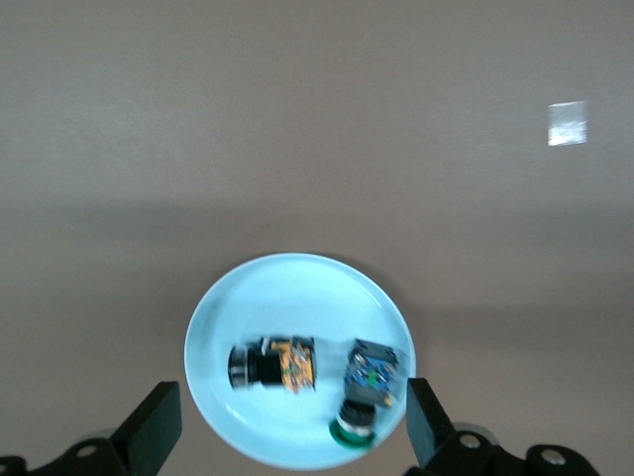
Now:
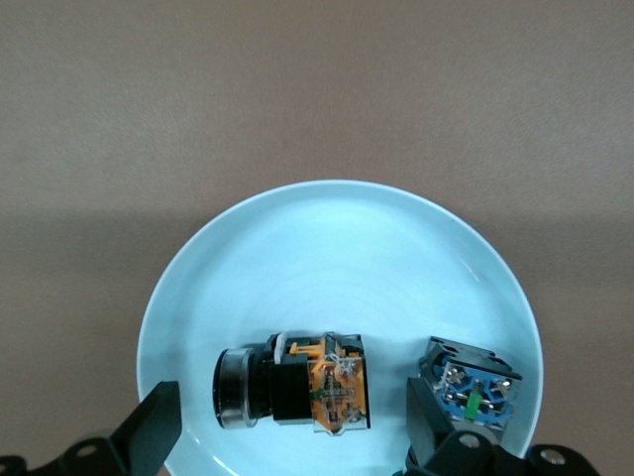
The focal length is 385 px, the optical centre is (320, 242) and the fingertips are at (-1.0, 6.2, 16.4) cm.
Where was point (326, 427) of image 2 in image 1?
[291, 390]
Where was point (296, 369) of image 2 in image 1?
[273, 357]
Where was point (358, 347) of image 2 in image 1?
[310, 345]
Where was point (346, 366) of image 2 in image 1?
[301, 355]
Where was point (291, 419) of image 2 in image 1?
[271, 385]
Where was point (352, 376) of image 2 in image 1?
[305, 361]
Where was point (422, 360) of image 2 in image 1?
[349, 351]
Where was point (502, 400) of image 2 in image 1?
[389, 375]
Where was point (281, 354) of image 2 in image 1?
[266, 349]
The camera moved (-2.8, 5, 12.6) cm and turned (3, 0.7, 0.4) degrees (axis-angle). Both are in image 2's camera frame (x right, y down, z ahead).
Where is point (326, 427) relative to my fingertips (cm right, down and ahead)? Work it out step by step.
Match in image 1: (291, 390)
Lens distortion: small
Without the rotation = (291, 390) rotated by (-3, -0.7, -0.4) degrees = (287, 414)
Shift in x = 287 − 326 = -39 px
Pixels from centre = 287 − 320 = -33 px
Depth = (focal length × move right − pixels from centre × move ahead) ÷ shift = (385 × (-2.8) − (-33) × 12.6) ÷ (-39) = (-1078 − (-415.8)) ÷ (-39) = -662.2 ÷ (-39) = 17.0 cm
Right of the camera = (x − centre x) × depth ÷ focal length = (326 − 320) × 17.0 ÷ 385 = 0.3 cm
Down from the camera = (y − centre y) × depth ÷ focal length = (427 − 242) × 17.0 ÷ 385 = 8.2 cm
From the fingertips = (right, down, depth) − fingertips = (0.3, 8.2, 17.0) − (-1.0, 6.2, 16.4) = (1.3, 2.0, 0.6) cm
Would the fingertips close on that exact spot? no
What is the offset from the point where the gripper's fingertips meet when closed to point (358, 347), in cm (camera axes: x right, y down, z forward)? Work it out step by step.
Match in image 1: (310, 345)
Lens distortion: small
Without the rotation = (310, 345) rotated by (-3, -0.7, -0.4) degrees = (306, 367)
Shift in x = 306 − 358 = -52 px
Pixels from centre = 306 − 320 = -14 px
Depth = (focal length × move right − pixels from centre × move ahead) ÷ shift = (385 × (-2.8) − (-14) × 12.6) ÷ (-52) = (-1078 − (-176.4)) ÷ (-52) = -901.6 ÷ (-52) = 17.3 cm
Right of the camera = (x − centre x) × depth ÷ focal length = (358 − 320) × 17.3 ÷ 385 = 1.7 cm
Down from the camera = (y − centre y) × depth ÷ focal length = (347 − 242) × 17.3 ÷ 385 = 4.7 cm
From the fingertips = (right, down, depth) − fingertips = (1.7, 4.7, 17.3) − (-1.0, 6.2, 16.4) = (2.7, -1.5, 0.9) cm
Would the fingertips close on that exact spot? maybe
